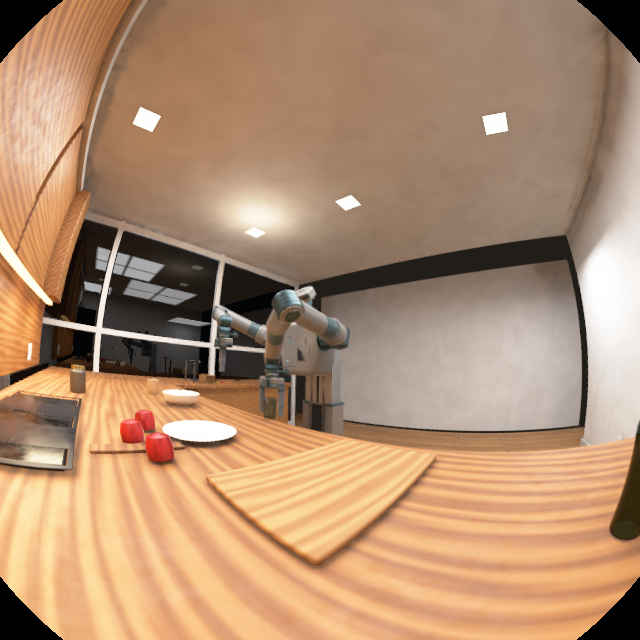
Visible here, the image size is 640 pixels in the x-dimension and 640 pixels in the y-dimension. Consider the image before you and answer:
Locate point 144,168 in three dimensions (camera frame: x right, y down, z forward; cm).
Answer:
(-153.2, -132.3, 148.6)

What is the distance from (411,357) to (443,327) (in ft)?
2.589

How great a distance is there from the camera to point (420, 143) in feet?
4.538

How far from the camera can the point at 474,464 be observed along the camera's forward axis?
462 mm

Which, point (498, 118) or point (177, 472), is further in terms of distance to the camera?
point (498, 118)

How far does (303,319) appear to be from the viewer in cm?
92.7

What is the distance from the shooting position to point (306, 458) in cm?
56.5

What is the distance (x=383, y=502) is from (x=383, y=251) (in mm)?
3275

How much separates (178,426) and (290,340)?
2.580 feet

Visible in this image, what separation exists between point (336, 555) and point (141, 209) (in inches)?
123.08

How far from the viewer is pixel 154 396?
1.245 meters

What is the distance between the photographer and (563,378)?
2.434m

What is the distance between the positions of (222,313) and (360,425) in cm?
386.7

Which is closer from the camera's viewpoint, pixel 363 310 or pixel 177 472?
pixel 177 472

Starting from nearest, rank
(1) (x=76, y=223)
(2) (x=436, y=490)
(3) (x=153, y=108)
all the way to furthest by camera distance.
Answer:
(2) (x=436, y=490) → (3) (x=153, y=108) → (1) (x=76, y=223)

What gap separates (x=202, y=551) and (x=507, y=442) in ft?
12.369

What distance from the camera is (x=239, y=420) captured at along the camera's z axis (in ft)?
3.244

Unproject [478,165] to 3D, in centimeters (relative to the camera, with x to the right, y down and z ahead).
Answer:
(129.9, -126.6, 145.4)

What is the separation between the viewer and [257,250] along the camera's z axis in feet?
10.863

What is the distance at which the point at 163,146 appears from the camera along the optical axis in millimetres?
1312

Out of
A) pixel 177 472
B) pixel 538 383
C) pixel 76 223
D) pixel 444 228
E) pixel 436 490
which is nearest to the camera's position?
pixel 436 490

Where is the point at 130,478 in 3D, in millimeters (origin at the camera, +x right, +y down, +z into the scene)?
(-384, 321, 322)

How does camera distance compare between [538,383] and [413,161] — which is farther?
[538,383]
